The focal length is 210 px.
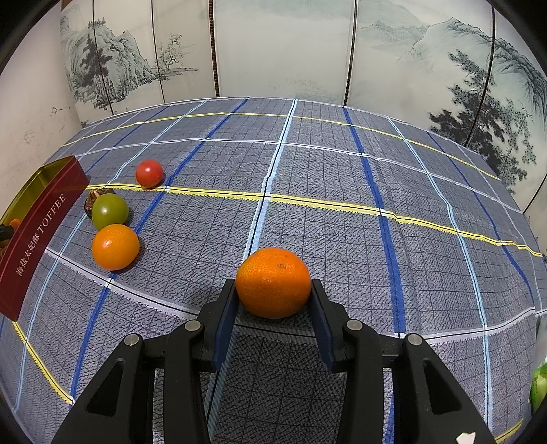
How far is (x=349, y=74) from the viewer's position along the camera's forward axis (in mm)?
540

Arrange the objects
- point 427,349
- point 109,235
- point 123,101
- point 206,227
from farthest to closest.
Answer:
1. point 123,101
2. point 206,227
3. point 109,235
4. point 427,349

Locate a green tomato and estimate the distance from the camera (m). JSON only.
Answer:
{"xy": [110, 211], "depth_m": 0.139}

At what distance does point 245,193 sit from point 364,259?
0.12 meters

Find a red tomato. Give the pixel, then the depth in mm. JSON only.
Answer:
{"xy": [149, 173], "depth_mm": 179}

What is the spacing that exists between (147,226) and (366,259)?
0.591ft

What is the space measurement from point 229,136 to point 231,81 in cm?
59.2

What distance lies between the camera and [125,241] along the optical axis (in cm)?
12.3

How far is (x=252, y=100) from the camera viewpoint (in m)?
0.39

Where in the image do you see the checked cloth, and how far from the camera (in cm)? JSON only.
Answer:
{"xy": [342, 191], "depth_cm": 18.8}

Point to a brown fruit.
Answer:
[92,200]

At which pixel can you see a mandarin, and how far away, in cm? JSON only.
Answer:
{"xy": [274, 282], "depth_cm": 9.9}

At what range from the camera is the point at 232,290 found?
0.10m

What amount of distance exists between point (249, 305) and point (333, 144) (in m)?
0.23

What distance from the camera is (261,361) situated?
0.10m

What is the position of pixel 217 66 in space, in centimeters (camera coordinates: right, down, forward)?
(-20.4, -62.8, 59.7)

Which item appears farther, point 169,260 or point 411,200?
point 411,200

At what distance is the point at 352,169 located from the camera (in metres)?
0.21

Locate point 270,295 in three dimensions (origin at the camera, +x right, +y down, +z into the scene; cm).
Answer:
(0.0, 3.1, 9.8)

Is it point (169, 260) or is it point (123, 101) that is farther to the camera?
point (123, 101)

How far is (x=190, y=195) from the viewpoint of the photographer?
0.18 meters

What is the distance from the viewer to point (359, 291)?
125 mm
